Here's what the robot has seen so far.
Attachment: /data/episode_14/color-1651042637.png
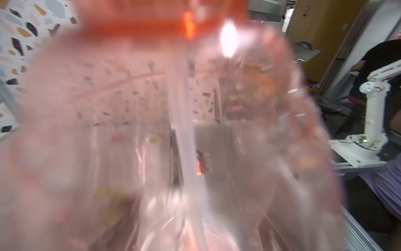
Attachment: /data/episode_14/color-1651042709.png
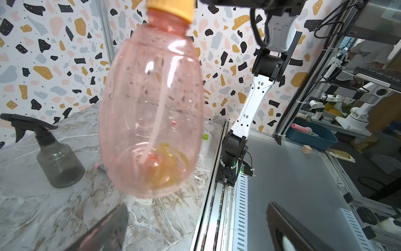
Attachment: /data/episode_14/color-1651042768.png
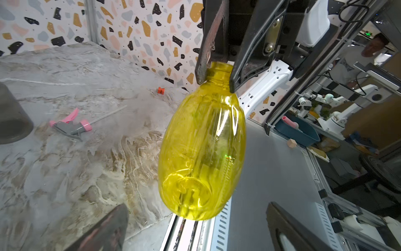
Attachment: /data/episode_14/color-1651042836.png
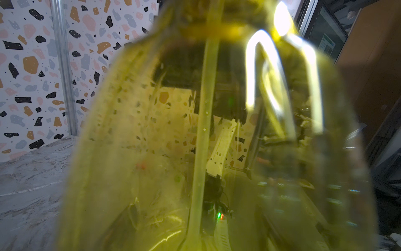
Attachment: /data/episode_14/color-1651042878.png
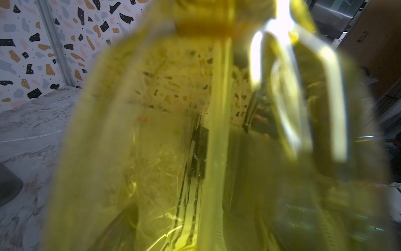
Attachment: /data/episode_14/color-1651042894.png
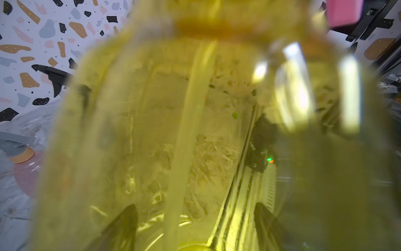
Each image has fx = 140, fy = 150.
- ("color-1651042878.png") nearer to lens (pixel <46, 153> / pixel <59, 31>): pixel <46, 153>
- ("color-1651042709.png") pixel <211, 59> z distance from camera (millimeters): 700
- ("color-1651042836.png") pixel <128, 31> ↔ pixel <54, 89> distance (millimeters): 434
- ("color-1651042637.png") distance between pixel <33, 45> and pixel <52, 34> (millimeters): 85
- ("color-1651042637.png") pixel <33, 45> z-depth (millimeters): 551
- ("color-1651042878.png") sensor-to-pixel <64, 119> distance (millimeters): 551
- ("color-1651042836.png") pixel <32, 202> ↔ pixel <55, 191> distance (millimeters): 54
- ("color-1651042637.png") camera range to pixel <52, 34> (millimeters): 545
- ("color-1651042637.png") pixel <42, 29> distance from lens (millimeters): 532
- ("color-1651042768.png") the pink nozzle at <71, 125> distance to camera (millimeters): 367
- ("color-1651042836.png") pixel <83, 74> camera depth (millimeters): 703
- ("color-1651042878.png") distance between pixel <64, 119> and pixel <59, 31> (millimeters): 406
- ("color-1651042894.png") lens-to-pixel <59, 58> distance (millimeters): 518
